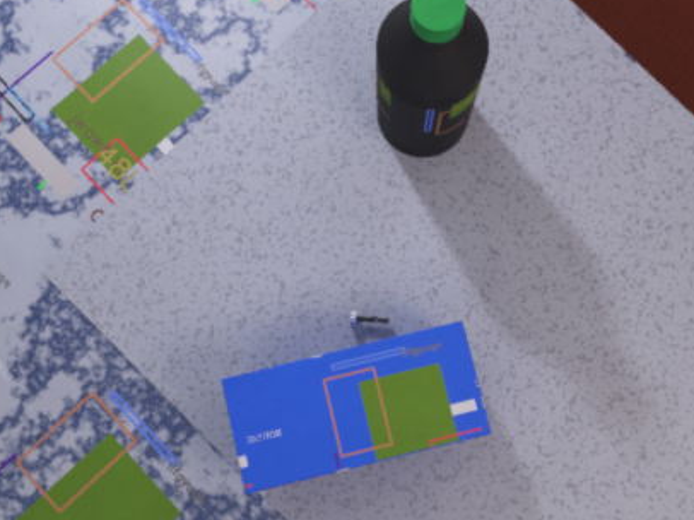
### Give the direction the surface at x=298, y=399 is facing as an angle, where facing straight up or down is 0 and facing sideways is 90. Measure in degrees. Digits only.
0

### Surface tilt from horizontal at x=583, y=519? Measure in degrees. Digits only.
0

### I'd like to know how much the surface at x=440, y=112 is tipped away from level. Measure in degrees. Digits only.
90

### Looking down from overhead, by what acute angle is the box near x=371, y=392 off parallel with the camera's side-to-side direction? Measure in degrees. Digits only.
13

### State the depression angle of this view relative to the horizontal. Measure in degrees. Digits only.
78

